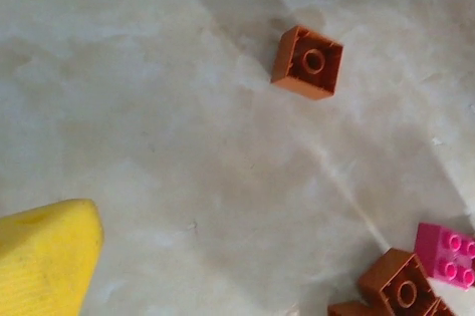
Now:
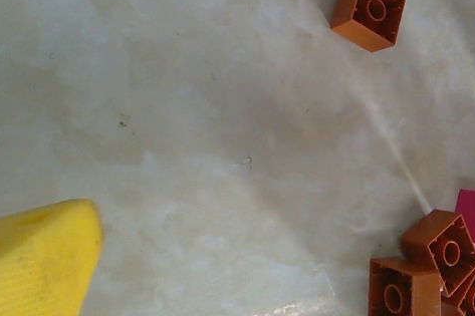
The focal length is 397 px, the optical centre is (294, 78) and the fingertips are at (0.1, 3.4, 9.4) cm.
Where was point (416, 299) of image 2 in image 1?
out of view
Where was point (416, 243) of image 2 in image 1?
[370, 287]
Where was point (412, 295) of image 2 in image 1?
out of view
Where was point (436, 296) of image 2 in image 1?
out of view
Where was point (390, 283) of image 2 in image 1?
out of view
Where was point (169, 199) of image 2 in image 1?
[112, 276]
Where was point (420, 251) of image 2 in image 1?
[375, 295]
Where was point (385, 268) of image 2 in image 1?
[341, 315]
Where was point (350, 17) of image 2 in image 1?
[286, 74]
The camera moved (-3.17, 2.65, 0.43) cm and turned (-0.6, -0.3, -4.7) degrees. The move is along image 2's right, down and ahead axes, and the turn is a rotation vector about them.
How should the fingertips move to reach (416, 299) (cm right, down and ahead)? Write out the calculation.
Match in image 1: out of view, so can't triangulate
Depth ≈ 18.5 cm
Right of the camera ≈ 5.8 cm
Down from the camera ≈ 10.5 cm
From the fingertips = (right, down, depth) − fingertips = (5.8, 10.5, 18.5) − (0.1, 3.4, 9.4) = (5.7, 7.1, 9.1) cm
Would the fingertips close on that exact spot? no
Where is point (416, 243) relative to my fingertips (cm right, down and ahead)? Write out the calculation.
Match in image 1: (370, 287)
Lens distortion: small
Corrected for the turn = (370, 287) rotated by (0.6, 0.3, 4.7) degrees = (355, 287)
Shift in x = 355 − 416 = -61 px
Pixels from centre = 355 − 294 = 61 px
Depth = (focal length × move right − pixels from centre × move ahead) ÷ shift = (397 × (-3.17) − 61 × 0.43) ÷ (-61) = (-1258.49 − 26.23) ÷ (-61) = -1284.72 ÷ (-61) = 21.1 cm
Right of the camera = (x − centre x) × depth ÷ focal length = (416 − 294) × 21.1 ÷ 397 = 6.5 cm
Down from the camera = (y − centre y) × depth ÷ focal length = (243 − 78) × 21.1 ÷ 397 = 8.8 cm
From the fingertips = (right, down, depth) − fingertips = (6.5, 8.8, 21.1) − (0.1, 3.4, 9.4) = (6.4, 5.4, 11.7) cm
Would the fingertips close on that exact spot? no
